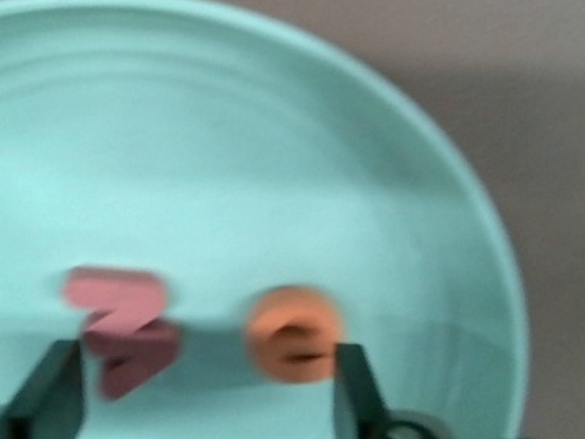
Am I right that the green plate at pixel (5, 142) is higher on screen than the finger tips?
Yes.
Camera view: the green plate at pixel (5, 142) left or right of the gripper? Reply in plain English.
Relative to my fingers, the green plate at pixel (5, 142) is on my left.
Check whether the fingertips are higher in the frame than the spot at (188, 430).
Yes.
